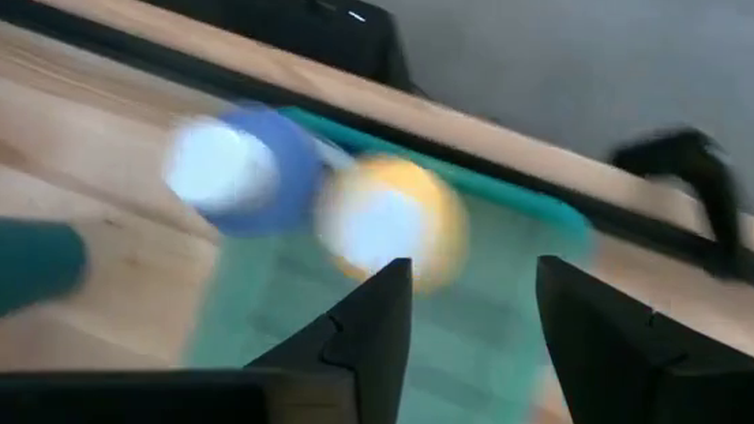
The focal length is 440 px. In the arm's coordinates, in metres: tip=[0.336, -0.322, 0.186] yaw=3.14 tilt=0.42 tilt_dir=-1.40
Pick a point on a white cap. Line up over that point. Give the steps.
White cap: pixel (222, 175)
Going straight down, the gripper lands at: (476, 238)
Error right in the picture ≈ -0.077 m
Error up in the picture ≈ 0.025 m
Picture right, in the arm's axes = (cos(yaw), sin(yaw)) = (cos(3.14), sin(3.14)) = (-1.000, 0.002)
Picture up, in the arm's axes = (-sin(yaw), cos(yaw)) = (-0.002, -1.000)
Move = error right · picture right + error up · picture up = -0.077 · (-1.000, 0.002) + 0.025 · (-0.002, -1.000) = (0.077, -0.025) m
Target = tip + move = (0.336, -0.322) + (0.077, -0.025) = (0.413, -0.347) m
Distance to move = √(0.077² + (-0.025)²) = 0.081 m
Lined up before the move (within 0.02 m)? 0.081 ≥ 0.02, so no
